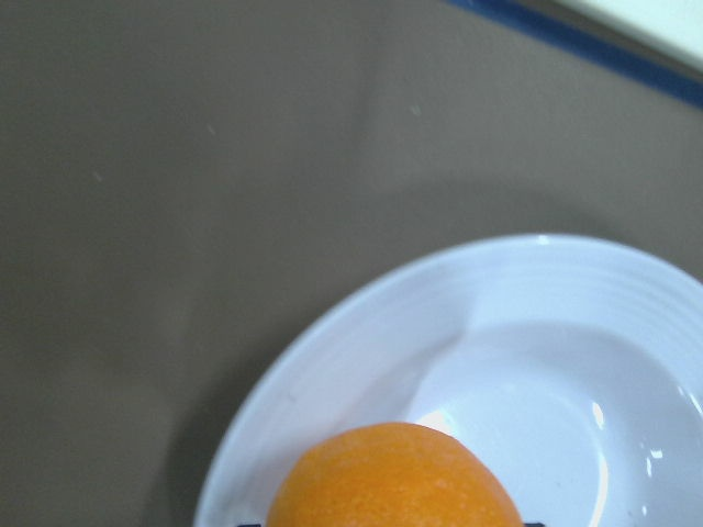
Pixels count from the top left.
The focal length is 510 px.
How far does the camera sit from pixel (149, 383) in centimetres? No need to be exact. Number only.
18

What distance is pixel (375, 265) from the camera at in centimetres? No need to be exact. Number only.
19

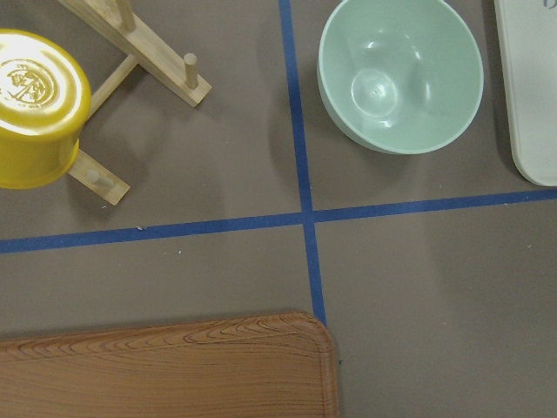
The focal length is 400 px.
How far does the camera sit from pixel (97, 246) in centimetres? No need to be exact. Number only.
31

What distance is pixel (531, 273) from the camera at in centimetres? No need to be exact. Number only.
37

